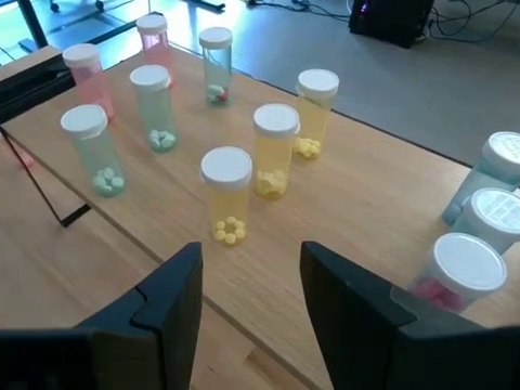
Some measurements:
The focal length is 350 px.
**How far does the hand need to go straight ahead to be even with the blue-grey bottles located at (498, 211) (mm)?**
45 mm

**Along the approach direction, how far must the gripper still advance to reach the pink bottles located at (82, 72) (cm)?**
18.9 cm

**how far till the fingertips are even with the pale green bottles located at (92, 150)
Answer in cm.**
11.9 cm

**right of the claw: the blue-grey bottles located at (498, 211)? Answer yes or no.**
Yes

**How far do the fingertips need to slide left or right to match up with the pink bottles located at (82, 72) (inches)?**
4.7 in left

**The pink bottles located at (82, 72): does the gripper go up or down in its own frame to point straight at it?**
Up

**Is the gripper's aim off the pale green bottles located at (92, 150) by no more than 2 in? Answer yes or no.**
No

